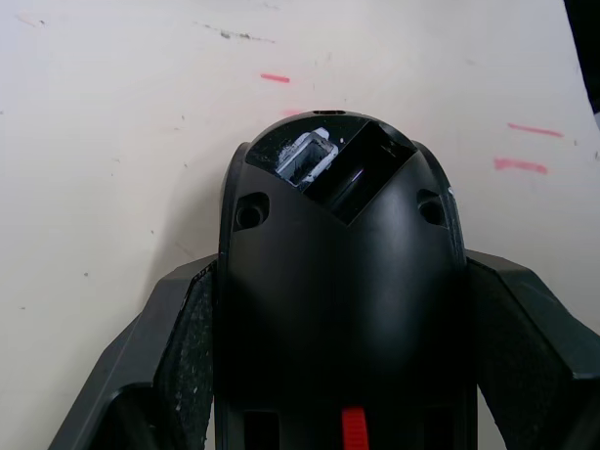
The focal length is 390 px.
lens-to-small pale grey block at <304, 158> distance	9cm
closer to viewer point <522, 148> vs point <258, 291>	Point <258, 291>
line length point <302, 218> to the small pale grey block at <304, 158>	2cm
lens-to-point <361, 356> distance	7cm
